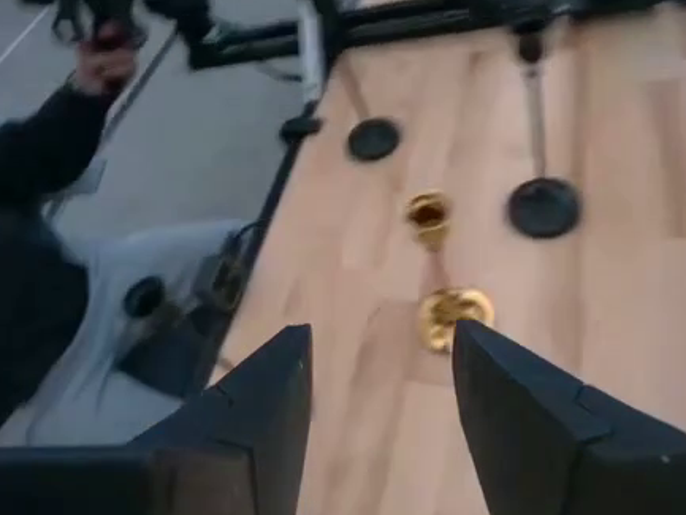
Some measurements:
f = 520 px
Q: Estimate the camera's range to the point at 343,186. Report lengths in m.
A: 0.604 meters.
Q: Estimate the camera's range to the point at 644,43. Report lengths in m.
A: 0.567 meters.
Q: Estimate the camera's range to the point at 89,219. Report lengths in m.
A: 2.180 meters.
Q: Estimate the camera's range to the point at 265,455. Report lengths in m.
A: 0.062 meters.
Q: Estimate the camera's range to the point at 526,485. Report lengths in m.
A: 0.075 meters.
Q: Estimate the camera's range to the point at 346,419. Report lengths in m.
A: 0.447 meters.
